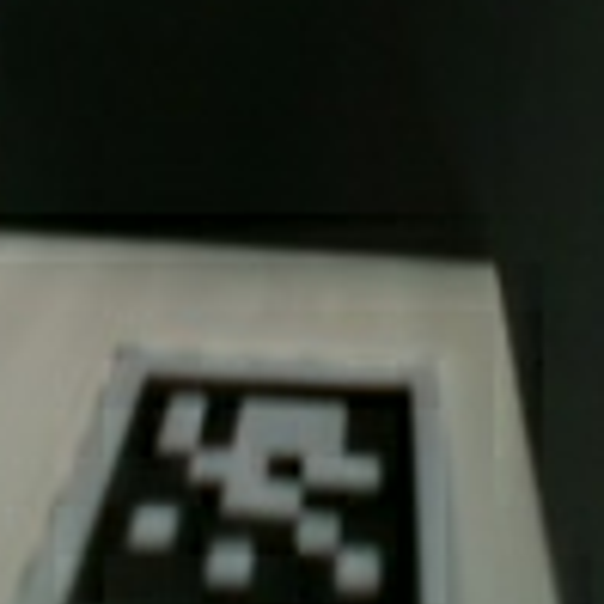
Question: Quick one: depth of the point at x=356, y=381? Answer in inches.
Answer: 2.9 inches

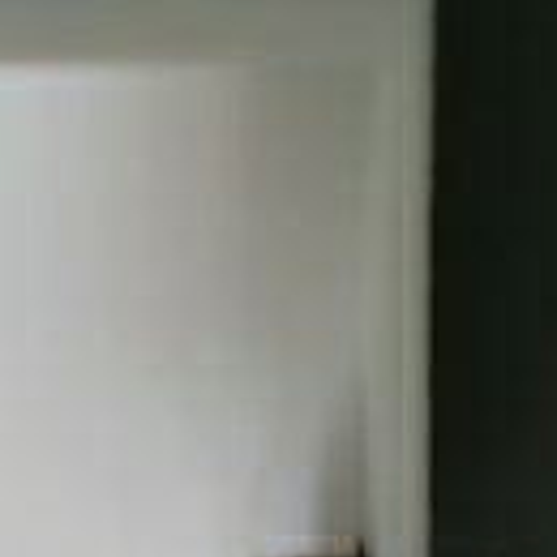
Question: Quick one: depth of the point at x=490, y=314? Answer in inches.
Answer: 7.0 inches

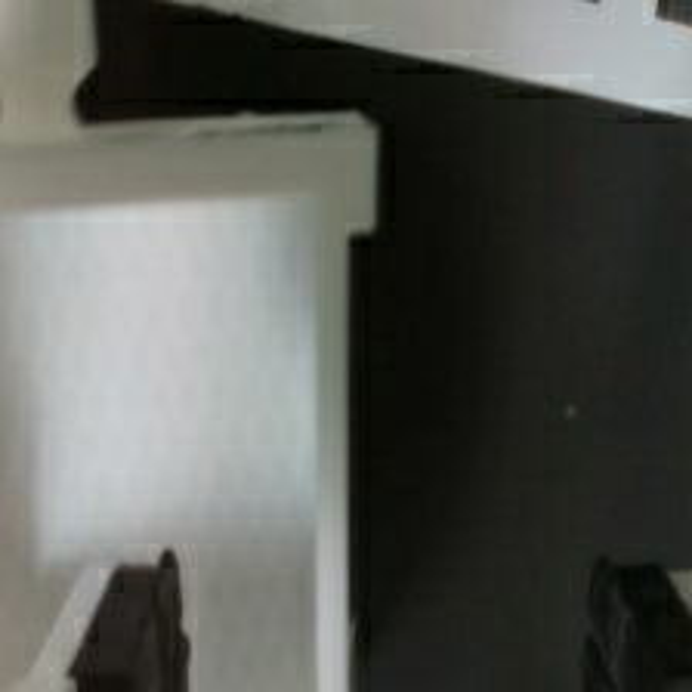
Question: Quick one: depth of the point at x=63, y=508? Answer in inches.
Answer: 4.6 inches

